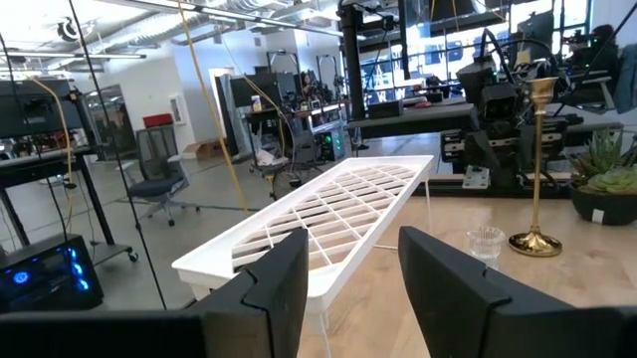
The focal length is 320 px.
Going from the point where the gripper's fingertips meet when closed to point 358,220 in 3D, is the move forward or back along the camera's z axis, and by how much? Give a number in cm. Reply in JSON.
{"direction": "forward", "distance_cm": 19.0}

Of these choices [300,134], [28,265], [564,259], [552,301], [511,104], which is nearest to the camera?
[552,301]

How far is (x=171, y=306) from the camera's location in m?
1.927

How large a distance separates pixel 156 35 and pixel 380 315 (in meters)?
5.553

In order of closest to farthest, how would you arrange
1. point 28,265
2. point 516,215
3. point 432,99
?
point 516,215 → point 432,99 → point 28,265

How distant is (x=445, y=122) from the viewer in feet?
3.343

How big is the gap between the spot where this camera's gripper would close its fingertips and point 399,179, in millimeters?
305

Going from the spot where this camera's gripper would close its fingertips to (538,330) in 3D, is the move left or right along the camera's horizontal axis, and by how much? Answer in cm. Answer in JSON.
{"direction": "right", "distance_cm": 2.1}

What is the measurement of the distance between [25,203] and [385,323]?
3374 mm

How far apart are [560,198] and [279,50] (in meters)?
5.179

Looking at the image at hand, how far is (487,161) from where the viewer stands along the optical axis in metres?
0.506

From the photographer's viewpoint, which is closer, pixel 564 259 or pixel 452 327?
pixel 452 327

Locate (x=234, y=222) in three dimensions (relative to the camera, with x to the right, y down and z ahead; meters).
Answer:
(-0.842, 0.389, 3.130)

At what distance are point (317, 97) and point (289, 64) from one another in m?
0.712

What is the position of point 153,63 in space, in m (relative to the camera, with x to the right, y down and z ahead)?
(-2.593, -1.847, 4.957)

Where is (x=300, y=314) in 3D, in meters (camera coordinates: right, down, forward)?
(-0.006, 0.036, 0.087)

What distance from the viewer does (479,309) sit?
0.197 ft

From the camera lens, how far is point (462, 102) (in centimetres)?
115.8

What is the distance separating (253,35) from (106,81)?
2.302 m

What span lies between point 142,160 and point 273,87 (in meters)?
1.987

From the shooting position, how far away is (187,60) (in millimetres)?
5137

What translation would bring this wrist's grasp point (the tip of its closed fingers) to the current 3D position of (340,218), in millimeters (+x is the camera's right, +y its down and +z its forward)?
(9, 15, 196)

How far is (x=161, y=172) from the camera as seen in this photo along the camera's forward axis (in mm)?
3521

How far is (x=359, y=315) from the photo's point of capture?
383 millimetres

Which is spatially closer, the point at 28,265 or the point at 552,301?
the point at 552,301

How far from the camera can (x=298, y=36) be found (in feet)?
17.092

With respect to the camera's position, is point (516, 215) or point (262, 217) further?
point (516, 215)
